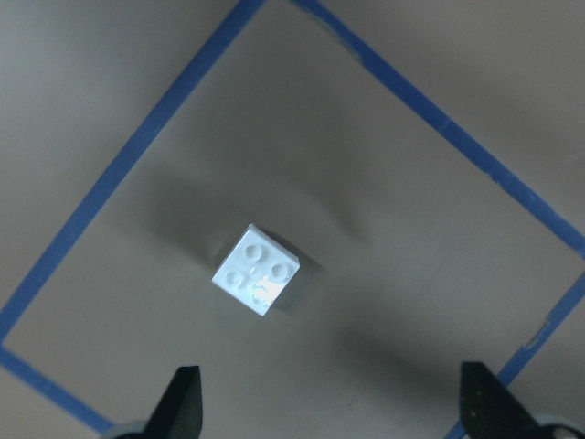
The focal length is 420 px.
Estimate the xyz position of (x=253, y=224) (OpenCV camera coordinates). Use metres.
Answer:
(-0.021, 0.002, 0.215)

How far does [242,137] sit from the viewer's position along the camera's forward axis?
0.212 metres

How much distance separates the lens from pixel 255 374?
0.727 feet

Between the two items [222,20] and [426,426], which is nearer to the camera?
[222,20]

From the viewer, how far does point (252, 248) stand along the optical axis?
0.212 metres

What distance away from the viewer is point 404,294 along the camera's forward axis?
0.734 feet

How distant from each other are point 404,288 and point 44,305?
0.184 meters

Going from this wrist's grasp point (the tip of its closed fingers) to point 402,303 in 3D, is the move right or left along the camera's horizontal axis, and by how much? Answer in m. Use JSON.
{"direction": "right", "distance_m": 0.044}

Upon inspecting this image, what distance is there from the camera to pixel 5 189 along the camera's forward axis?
0.207 m

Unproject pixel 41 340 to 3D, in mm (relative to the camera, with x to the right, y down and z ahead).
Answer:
(-128, 60, 213)

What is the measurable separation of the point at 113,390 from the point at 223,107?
0.508ft

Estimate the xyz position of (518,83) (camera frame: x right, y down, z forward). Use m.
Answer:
(0.116, -0.071, 0.219)

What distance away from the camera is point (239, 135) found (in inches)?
8.36

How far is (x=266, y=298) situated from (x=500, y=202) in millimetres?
132

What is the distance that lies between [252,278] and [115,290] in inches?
2.74

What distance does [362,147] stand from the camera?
0.216 m

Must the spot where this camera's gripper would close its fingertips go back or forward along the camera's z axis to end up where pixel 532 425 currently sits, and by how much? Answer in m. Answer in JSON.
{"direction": "back", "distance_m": 0.049}

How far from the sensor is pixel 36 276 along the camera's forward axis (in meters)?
0.211

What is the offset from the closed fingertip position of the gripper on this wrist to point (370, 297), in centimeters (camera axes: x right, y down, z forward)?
(2.7, -1.7, 6.2)

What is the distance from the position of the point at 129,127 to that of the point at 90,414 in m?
0.148

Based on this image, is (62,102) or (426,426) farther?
(426,426)

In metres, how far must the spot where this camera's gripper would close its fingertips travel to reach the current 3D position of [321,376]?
0.068

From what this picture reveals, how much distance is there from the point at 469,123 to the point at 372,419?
0.164 meters

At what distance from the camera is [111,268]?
0.213 m
